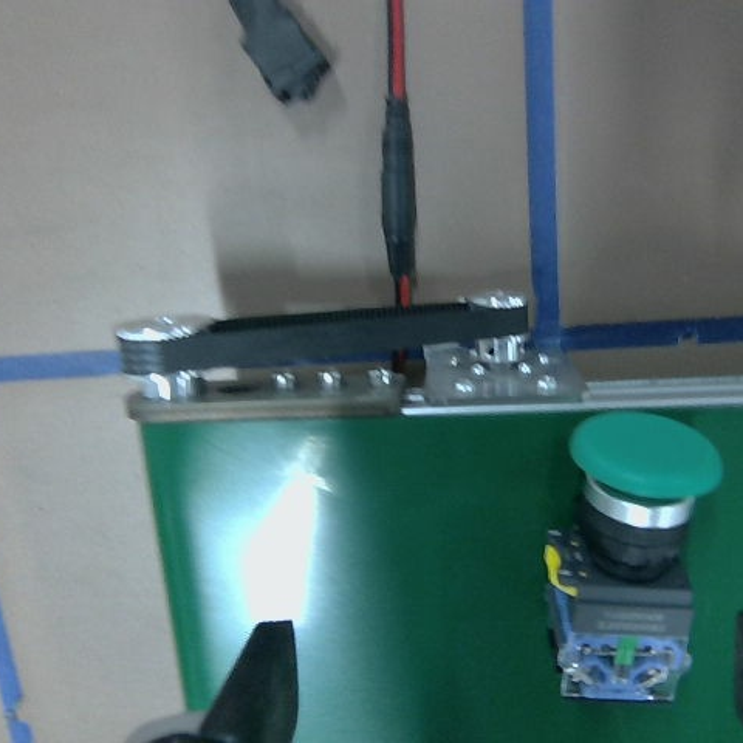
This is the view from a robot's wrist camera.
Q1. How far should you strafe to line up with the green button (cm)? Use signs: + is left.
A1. -4.1

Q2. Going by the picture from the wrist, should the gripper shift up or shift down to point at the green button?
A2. up

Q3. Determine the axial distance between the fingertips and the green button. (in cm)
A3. 4.4

